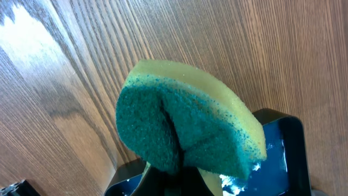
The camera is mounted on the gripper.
What does the sponge at (179, 125) measure across?
4.6 centimetres.
What's the biggest dimension of the sponge at (179, 125)?
6.7 centimetres.
How far does the camera sit from the sponge at (179, 125)?
7.3 centimetres.
